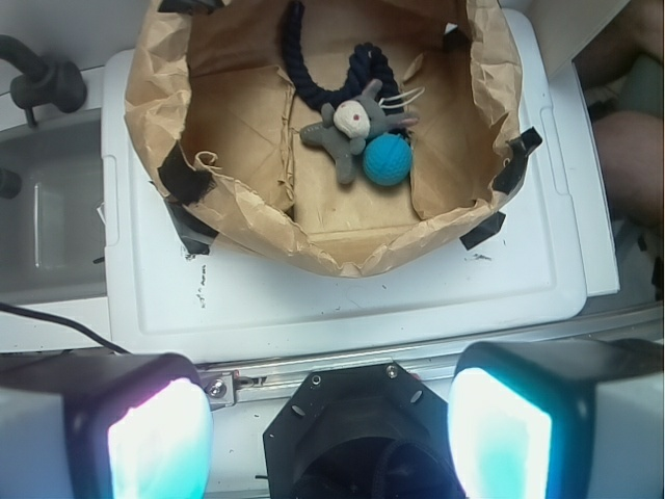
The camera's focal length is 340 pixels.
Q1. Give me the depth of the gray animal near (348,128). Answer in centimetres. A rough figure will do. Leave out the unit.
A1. 26

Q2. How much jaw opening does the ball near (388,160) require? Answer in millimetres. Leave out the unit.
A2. 38

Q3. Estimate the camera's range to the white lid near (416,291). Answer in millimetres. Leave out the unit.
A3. 288

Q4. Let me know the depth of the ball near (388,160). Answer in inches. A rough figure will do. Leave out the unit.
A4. 10

